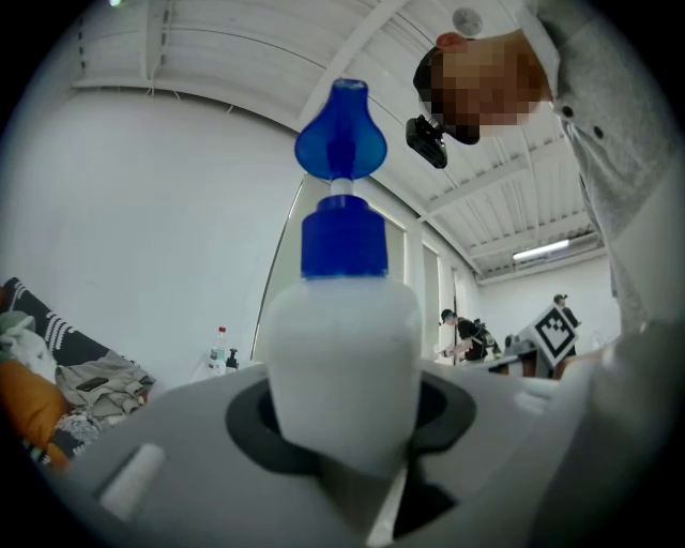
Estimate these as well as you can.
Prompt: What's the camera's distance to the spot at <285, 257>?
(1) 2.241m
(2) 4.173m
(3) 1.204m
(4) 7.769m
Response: (3)

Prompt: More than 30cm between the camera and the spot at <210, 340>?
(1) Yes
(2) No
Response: (1)

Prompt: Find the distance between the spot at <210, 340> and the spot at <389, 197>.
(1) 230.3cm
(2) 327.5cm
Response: (1)

